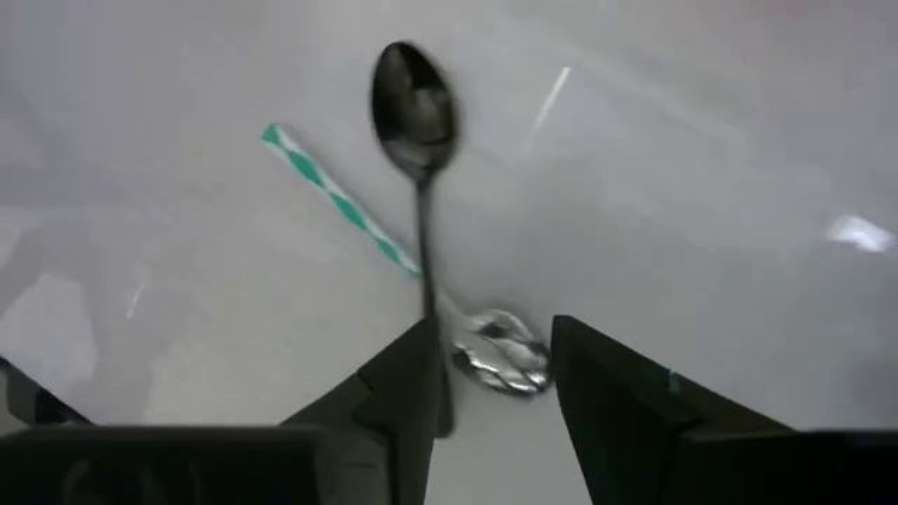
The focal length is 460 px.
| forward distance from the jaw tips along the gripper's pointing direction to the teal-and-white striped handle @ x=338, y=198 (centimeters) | 11.7 |
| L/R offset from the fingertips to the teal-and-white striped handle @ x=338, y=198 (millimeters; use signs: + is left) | 64 |
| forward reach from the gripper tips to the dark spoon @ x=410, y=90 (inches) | 4.1 |
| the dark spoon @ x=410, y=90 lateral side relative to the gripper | left |
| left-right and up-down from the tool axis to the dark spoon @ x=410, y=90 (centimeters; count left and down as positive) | 2.7, -5.3 |
